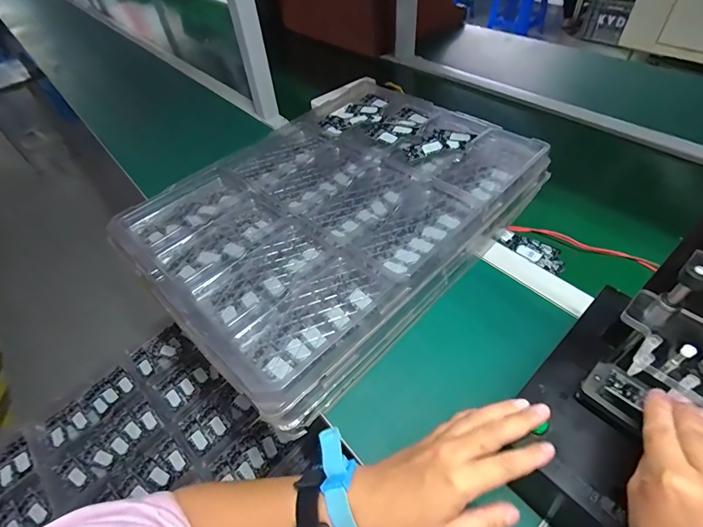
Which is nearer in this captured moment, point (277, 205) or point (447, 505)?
point (447, 505)

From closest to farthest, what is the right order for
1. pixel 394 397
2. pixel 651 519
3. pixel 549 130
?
pixel 651 519
pixel 394 397
pixel 549 130

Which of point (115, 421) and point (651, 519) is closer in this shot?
point (651, 519)

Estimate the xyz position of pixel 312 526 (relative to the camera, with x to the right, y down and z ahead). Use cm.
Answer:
(-3.2, 21.5, 30.4)

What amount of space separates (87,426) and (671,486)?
0.810 meters

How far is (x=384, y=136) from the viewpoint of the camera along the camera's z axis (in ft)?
2.175

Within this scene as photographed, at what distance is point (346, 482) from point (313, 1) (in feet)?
5.509

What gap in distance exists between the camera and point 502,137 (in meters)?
0.617

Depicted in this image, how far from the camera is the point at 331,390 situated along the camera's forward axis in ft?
1.254

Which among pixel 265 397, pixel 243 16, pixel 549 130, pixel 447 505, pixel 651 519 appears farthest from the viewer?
pixel 549 130

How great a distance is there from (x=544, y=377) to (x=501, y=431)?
0.244ft

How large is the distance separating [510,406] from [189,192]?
538mm

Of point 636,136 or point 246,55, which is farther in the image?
point 636,136

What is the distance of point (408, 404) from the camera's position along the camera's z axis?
1.410ft

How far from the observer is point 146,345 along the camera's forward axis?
0.752 m

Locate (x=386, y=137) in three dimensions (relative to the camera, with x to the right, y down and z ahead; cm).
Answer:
(6.2, -22.3, 66.0)

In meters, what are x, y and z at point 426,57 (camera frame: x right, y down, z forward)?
(0.223, -0.616, 1.110)

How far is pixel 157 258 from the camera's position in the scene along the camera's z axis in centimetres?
50.5

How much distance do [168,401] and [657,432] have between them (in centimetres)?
69.7

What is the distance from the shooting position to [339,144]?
2.155ft

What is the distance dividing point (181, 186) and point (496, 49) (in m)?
1.041

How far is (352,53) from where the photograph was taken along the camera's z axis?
5.569 ft

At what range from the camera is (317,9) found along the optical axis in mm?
1492
